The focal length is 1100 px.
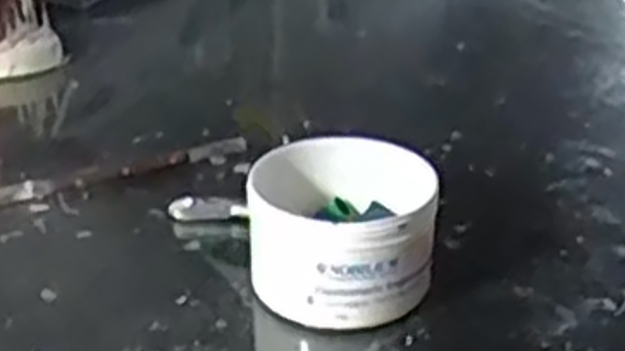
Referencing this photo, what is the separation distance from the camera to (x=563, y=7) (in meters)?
0.99

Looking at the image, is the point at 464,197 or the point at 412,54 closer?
the point at 464,197

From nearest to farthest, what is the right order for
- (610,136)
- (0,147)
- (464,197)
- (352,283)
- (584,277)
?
(352,283)
(584,277)
(464,197)
(610,136)
(0,147)

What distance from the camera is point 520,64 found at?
0.86 meters

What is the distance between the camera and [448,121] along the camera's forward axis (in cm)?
74.9

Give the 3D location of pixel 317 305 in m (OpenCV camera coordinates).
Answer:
(0.003, 0.062, 0.519)

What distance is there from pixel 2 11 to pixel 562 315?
49.4 cm

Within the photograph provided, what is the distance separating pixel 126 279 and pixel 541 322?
21.5 cm

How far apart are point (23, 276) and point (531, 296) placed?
0.861 ft

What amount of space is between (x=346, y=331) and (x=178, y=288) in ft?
0.32

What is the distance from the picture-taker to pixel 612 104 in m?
0.78

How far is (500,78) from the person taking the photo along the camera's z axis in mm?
825

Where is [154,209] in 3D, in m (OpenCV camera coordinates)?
(-0.092, 0.020, 0.639)

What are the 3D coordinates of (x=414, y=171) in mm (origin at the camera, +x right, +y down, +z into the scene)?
(52, -2, 559)

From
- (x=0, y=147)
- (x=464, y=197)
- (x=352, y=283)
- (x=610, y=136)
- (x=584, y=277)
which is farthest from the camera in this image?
(x=0, y=147)

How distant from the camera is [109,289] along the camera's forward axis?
0.57m

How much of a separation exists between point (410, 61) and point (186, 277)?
1.027 feet

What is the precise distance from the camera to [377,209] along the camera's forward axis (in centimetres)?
58.5

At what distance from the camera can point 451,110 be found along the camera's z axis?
760mm

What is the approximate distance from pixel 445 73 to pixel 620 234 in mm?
249

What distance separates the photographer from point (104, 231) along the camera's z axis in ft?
2.03

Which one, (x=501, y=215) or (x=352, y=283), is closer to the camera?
(x=352, y=283)

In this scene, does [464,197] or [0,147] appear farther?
[0,147]
